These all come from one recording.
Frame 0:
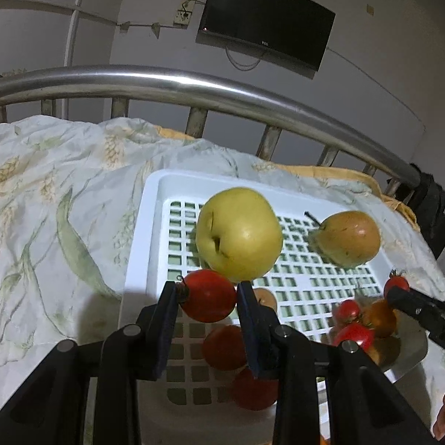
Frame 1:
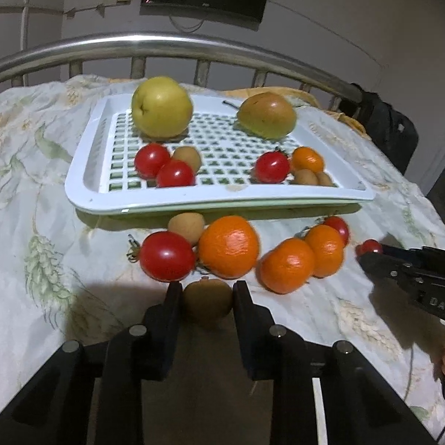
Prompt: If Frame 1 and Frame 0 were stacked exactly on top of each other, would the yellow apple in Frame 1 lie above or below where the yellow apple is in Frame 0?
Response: above

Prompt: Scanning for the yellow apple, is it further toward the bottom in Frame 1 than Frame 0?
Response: no

